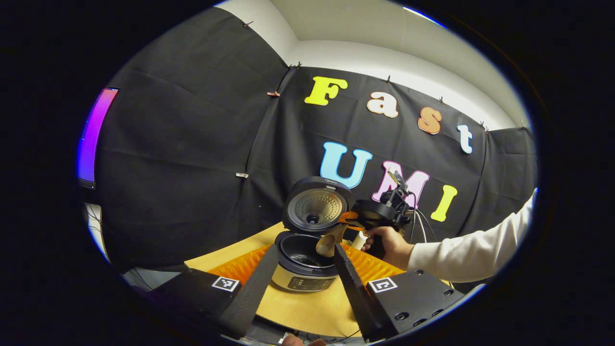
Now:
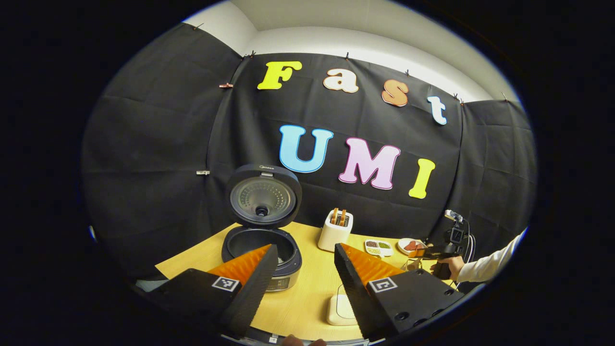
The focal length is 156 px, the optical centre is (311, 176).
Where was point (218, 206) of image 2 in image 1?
[251, 210]
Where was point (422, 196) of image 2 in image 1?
[442, 219]
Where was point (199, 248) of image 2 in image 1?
[235, 247]
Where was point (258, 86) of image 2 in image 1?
[305, 100]
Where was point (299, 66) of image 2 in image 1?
[344, 85]
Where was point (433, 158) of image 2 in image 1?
[456, 185]
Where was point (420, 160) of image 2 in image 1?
[445, 186]
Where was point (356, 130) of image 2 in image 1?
[392, 154]
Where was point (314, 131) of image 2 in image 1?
[355, 151]
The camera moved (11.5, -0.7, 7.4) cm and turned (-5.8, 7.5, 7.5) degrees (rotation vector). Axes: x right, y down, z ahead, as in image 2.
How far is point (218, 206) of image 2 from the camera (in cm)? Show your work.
Same point in image 1: (251, 210)
Lens distortion: too large to triangulate
Depth ~ 97.6 cm
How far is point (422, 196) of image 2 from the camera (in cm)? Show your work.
Same point in image 1: (442, 219)
Lens distortion: too large to triangulate
Depth ~ 86.3 cm
